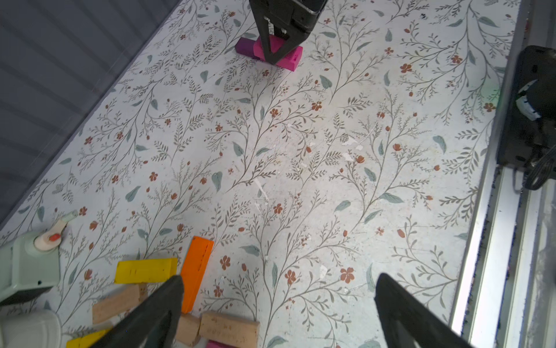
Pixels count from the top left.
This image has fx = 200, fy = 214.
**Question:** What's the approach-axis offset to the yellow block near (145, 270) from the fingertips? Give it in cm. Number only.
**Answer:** 13.1

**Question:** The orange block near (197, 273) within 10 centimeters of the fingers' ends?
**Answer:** No.

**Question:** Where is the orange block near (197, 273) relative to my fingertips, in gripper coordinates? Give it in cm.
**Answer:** left 11.1, down 14.9 and forward 12.0

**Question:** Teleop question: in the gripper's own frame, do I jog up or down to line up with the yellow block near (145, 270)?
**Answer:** down

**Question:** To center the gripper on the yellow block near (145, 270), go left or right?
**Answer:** left

